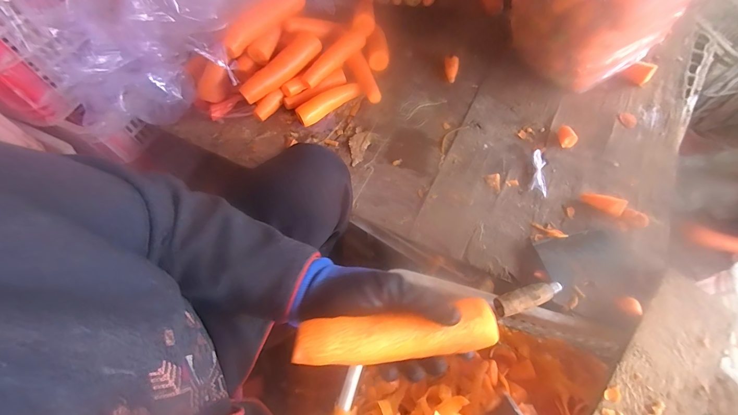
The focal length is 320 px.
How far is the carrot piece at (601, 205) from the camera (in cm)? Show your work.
Edges: (579, 195), (624, 210)
Real size ≈ 8.1 cm
Size in the image = √((624 − 579)² + (210 − 195)²) = 47 px
Distance from the camera = focal length × real size / size in the image = 320 × 8.1 / 47 = 55.1 cm
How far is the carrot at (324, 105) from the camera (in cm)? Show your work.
Edges: (300, 120), (358, 85)
Real size ≈ 14.3 cm
Size in the image = √((358 − 300)² + (120 − 85)²) = 68 px
Distance from the camera = focal length × real size / size in the image = 320 × 14.3 / 68 = 67.3 cm
